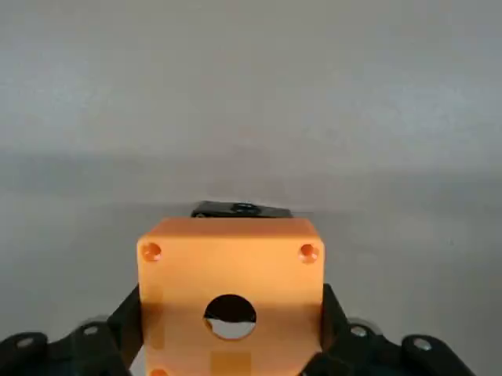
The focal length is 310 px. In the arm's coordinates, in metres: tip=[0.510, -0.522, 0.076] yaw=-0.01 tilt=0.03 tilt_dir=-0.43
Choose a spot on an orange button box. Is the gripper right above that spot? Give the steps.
Orange button box: at (230, 294)
Going straight down, the gripper lands at: (236, 290)
Error right in the picture ≈ -0.001 m
Error up in the picture ≈ 0.013 m
Picture right, in the arm's axes = (cos(yaw), sin(yaw)) = (cos(-0.01), sin(-0.01)) = (1.000, -0.010)
Picture up, in the arm's axes = (-sin(yaw), cos(yaw)) = (0.010, 1.000)
Move = error right * picture right + error up * picture up = -0.001 * (1.000, -0.010) + 0.013 * (0.010, 1.000) = (-0.001, 0.013) m
Goal = tip + move = (0.510, -0.522) + (-0.001, 0.013) = (0.509, -0.509) m
Length of the move = sqrt((-0.001)^2 + 0.013^2) = 0.013 m
Lined up (within 0.02 m)? 0.013 < 0.02, so yes
